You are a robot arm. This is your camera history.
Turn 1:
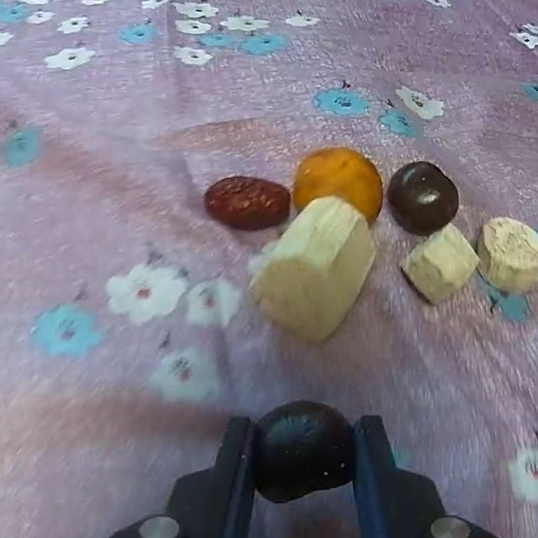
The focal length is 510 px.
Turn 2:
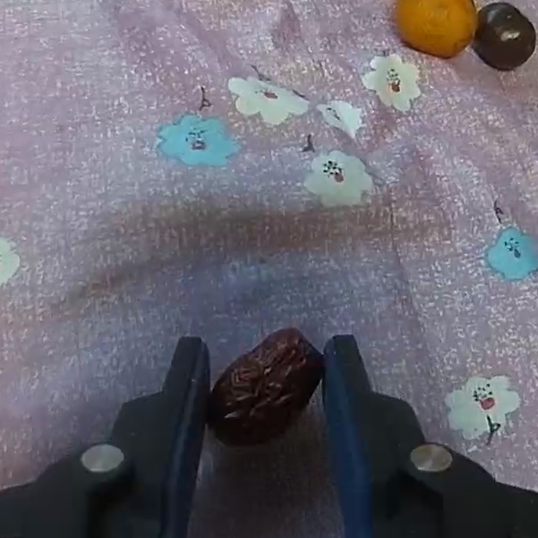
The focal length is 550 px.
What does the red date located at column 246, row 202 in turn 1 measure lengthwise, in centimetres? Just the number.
3.0
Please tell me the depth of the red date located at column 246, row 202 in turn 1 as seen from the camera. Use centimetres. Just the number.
17.3
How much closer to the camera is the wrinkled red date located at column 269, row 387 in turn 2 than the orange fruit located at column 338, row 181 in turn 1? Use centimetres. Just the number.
5.3
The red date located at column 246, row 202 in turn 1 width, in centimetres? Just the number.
2.0
